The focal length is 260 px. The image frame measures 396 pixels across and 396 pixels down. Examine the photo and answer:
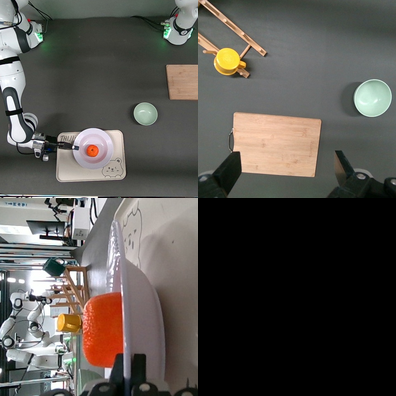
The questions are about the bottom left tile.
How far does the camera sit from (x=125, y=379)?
0.137 metres

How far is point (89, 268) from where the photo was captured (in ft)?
3.024

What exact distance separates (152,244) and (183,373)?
12.1 centimetres

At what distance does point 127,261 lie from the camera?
19.1 centimetres

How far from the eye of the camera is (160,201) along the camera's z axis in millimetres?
215

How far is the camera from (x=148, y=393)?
115 millimetres

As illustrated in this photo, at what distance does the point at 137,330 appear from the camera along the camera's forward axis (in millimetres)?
161

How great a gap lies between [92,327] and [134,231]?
5.75 inches

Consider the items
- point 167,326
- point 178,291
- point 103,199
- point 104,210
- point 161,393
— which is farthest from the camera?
point 103,199

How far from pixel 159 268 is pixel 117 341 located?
73mm

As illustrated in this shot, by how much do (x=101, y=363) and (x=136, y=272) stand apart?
7.9cm

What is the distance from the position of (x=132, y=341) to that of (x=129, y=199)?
0.690 ft

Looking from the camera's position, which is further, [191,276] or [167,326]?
[167,326]

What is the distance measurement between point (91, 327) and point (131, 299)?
0.174 feet

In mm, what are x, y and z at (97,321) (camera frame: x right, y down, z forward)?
(-1, 19, 207)

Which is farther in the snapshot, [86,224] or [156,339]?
[86,224]

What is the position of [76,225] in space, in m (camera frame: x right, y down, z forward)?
(-0.088, -0.291, 1.057)

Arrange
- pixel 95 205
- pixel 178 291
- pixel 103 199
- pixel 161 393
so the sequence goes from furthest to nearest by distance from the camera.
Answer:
pixel 95 205
pixel 103 199
pixel 178 291
pixel 161 393

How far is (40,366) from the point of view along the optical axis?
2.699 meters

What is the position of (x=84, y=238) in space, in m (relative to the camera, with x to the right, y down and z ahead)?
(-0.062, -0.264, 1.164)

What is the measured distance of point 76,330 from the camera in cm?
98.1

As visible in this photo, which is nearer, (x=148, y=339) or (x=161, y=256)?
(x=148, y=339)

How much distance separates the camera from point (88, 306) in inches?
8.66
